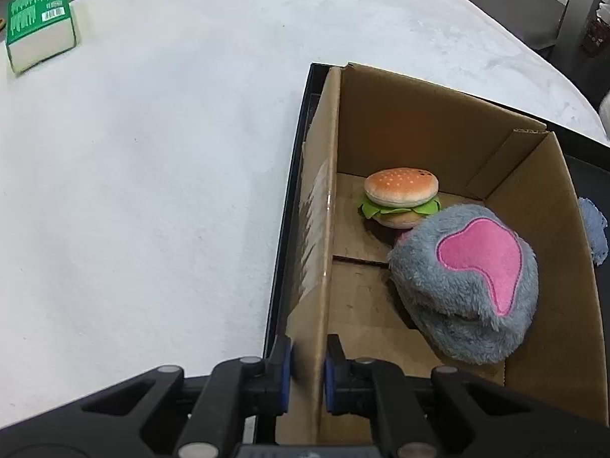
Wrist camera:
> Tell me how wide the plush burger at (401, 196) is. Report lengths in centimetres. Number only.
4.3
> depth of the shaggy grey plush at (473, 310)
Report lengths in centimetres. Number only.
15.6
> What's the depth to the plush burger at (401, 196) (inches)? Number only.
8.0
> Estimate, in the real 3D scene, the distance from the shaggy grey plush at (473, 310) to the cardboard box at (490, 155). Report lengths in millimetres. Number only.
104
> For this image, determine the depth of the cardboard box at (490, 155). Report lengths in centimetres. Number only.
20.4
